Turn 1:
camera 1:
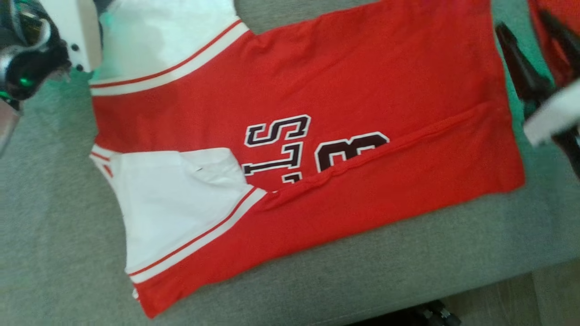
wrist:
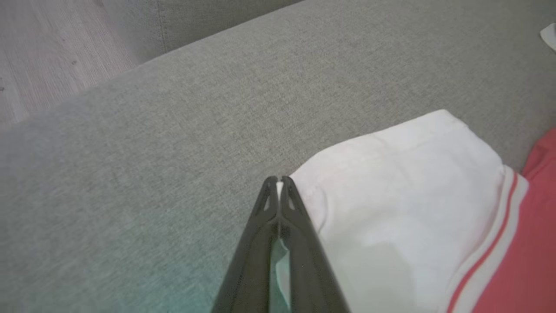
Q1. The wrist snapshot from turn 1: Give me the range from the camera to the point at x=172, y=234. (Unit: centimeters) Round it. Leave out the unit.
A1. 10

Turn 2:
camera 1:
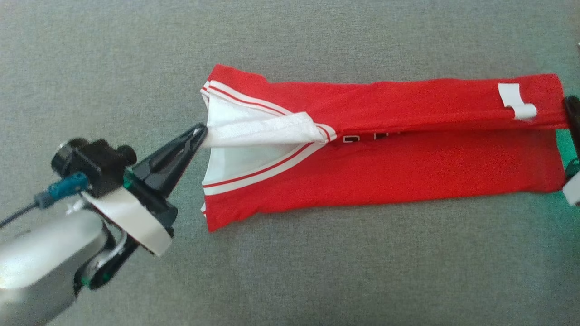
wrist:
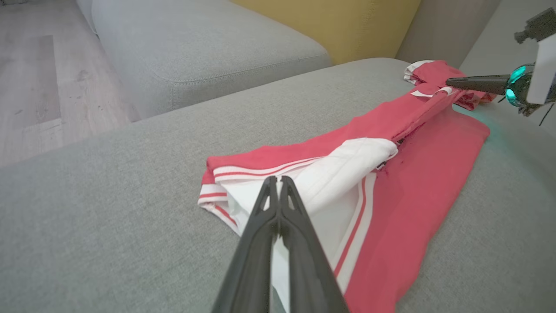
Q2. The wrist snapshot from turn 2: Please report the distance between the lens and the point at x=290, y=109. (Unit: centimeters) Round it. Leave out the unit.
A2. 31

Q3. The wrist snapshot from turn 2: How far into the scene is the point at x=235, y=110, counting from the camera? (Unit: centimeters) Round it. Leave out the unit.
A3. 31

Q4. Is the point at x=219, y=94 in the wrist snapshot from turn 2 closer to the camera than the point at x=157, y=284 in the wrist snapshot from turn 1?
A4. No.

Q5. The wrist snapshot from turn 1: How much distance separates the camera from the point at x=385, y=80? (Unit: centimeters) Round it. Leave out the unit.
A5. 14

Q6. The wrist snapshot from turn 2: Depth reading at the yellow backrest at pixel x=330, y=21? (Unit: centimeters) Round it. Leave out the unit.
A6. 69

